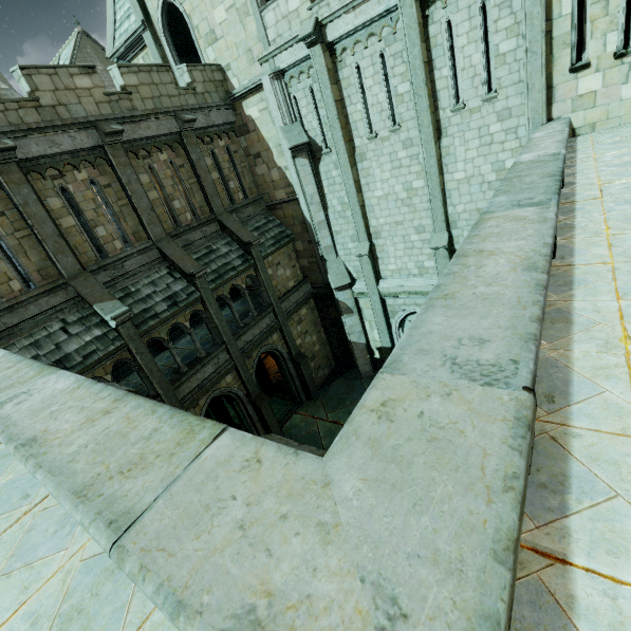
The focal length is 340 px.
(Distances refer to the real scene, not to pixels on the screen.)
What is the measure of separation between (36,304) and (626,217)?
44.9 ft

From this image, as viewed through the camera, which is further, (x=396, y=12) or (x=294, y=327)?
(x=294, y=327)

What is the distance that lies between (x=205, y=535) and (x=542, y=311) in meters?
2.38

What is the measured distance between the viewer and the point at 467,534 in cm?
121

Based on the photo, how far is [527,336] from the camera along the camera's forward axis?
204cm

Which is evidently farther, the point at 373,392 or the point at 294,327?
the point at 294,327

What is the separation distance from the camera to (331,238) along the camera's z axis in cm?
1621

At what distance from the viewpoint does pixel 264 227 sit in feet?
54.7

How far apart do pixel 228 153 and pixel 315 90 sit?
4.90 metres

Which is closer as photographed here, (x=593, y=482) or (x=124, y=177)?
(x=593, y=482)

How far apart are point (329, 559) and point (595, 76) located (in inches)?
529

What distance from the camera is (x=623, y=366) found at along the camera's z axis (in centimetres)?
235

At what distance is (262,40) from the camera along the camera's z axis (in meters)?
13.3

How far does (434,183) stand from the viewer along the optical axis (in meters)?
12.4

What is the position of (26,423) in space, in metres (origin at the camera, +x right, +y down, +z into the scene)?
(-2.59, 0.97, 3.04)

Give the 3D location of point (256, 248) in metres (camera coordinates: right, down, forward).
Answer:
(-2.65, -2.98, 15.15)

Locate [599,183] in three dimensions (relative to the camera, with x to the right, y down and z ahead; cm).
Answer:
(491, -228, 585)

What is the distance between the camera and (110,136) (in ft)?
36.6

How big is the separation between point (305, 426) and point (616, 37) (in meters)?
17.3

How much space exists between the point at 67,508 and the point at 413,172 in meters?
13.9

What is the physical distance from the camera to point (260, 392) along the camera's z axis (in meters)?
15.5

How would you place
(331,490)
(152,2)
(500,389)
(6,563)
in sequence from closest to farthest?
(331,490)
(500,389)
(6,563)
(152,2)

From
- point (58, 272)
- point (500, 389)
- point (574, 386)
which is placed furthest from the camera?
point (58, 272)
